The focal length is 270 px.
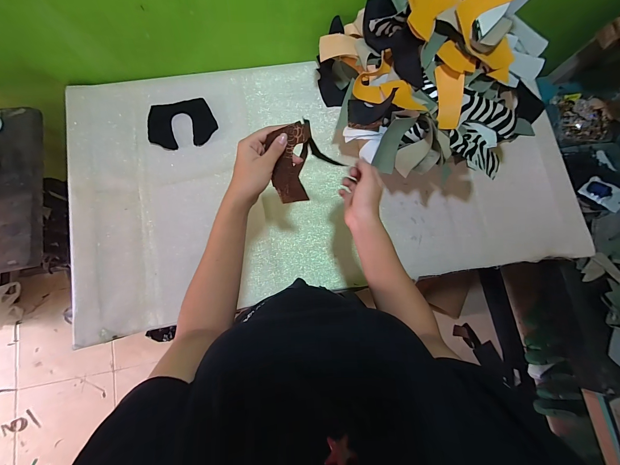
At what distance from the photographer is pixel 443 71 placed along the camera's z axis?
0.507 meters

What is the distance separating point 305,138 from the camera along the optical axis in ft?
1.271

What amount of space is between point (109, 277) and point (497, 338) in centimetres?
161.2

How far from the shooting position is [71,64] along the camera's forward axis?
2.088ft

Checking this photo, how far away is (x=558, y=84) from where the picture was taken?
91.7 centimetres

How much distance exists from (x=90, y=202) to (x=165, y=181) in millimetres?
165

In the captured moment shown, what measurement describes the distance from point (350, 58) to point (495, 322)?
1393 millimetres

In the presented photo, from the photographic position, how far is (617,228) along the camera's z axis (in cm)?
76.7

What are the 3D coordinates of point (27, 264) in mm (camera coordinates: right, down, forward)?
(-628, 72, 605)

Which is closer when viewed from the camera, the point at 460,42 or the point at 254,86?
the point at 460,42

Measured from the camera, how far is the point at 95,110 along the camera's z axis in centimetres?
65.9

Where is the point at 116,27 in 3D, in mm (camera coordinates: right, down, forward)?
(-398, -422, 561)

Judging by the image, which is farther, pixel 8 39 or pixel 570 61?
pixel 570 61

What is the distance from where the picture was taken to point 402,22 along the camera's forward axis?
497 mm

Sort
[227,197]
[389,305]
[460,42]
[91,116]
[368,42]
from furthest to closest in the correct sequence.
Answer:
1. [91,116]
2. [368,42]
3. [460,42]
4. [389,305]
5. [227,197]

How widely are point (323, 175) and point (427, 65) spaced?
11.60 inches

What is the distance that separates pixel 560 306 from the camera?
2.593 ft

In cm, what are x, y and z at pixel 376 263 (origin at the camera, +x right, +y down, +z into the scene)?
(10.1, 4.7, 41.2)

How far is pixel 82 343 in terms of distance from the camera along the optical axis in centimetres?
57.1

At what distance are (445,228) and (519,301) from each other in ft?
2.544

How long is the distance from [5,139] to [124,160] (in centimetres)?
29.3

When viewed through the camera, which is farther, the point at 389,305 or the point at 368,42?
the point at 368,42

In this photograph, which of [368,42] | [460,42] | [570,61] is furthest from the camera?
[570,61]
